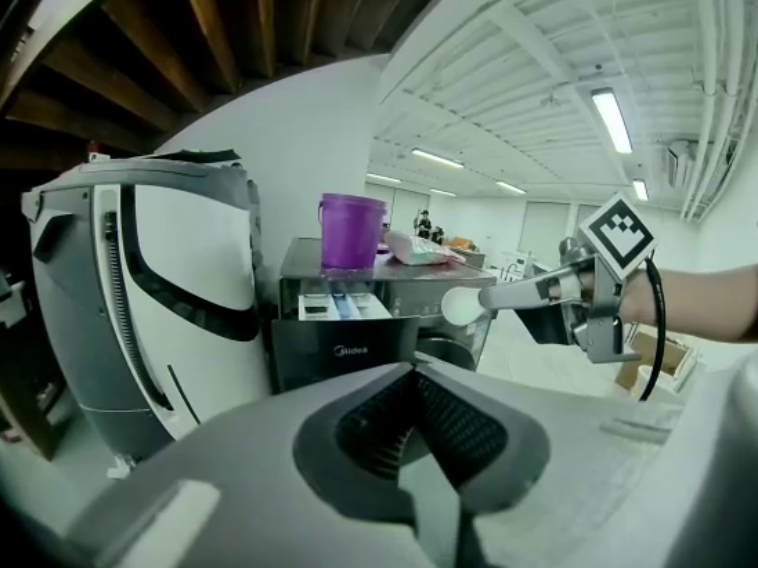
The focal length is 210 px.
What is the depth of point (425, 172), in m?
5.376
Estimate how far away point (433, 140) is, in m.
3.526
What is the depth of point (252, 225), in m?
1.049
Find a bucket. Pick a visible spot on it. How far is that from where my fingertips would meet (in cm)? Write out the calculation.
Where the fingertips would meet: at (424, 355), depth: about 11.0 cm
Bucket: at (349, 220), depth: about 44.5 cm
Forward = object depth - fingertip depth = 44.5 - 11.0 = 33.5 cm
Right of the fingertips: about -14.3 cm
Down from the fingertips: about -14.0 cm
Straight-line distance = sqrt(forward^2 + right^2 + down^2) = sqrt(33.5^2 + (-14.3)^2 + (-14.0)^2) = 39.0 cm
